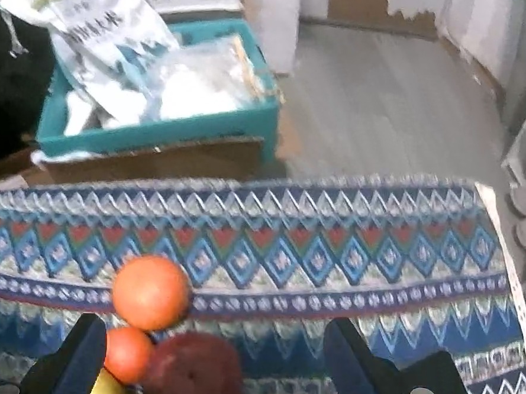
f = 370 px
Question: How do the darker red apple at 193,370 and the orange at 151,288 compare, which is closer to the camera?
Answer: The darker red apple.

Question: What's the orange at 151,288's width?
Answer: 6.2 centimetres.

